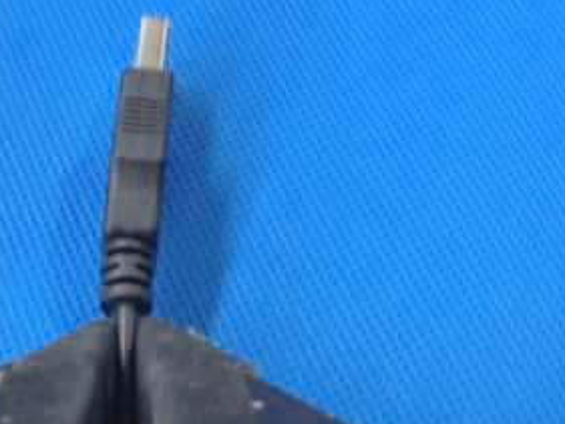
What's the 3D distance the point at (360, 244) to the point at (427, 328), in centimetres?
1.5

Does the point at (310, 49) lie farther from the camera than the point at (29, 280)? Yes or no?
Yes.

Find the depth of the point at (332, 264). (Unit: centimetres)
17.9

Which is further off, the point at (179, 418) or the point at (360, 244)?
point at (360, 244)

